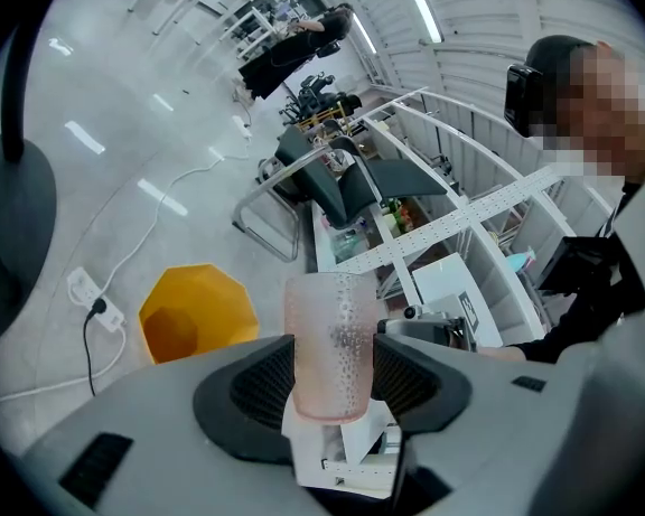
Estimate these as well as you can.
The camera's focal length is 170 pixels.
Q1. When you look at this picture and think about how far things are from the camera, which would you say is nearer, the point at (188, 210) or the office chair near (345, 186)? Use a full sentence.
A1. Between the office chair near (345, 186) and the point at (188, 210), the nearer to the camera turns out to be the point at (188, 210).

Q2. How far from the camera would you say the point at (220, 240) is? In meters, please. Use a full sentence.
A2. The z-distance from the camera to the point at (220, 240) is 0.701 m.

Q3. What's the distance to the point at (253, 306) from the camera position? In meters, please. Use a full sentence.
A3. From the viewpoint of this photo, the point at (253, 306) is 0.719 m away.

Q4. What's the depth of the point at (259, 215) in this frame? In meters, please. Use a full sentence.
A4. The picture puts the point at (259, 215) at a depth of 1.014 m.

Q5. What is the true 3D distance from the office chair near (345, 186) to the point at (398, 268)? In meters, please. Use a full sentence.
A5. The estimated distance from the point at (398, 268) to the office chair near (345, 186) is 0.631 m.

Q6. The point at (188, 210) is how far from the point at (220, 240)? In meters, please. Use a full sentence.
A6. The distance of the point at (220, 240) from the point at (188, 210) is about 0.183 m.

